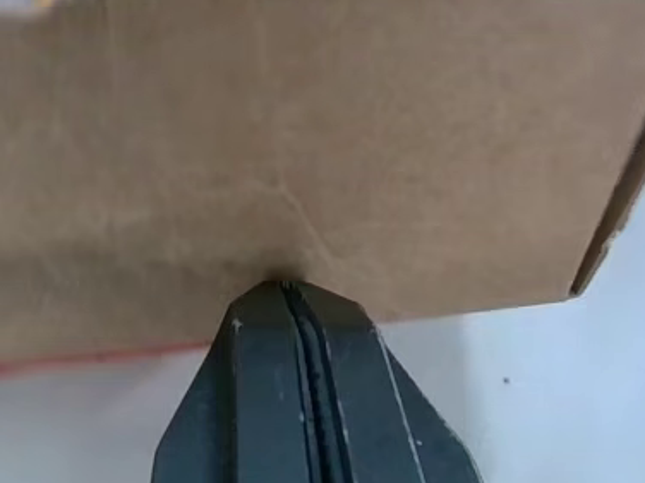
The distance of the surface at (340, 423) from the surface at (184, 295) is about 3 cm.
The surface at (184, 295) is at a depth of 9 cm.
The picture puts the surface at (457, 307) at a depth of 11 cm.
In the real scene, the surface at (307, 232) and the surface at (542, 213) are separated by 3 cm, point to point.
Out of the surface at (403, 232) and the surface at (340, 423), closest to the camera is the surface at (340, 423).
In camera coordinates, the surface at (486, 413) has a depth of 13 cm.
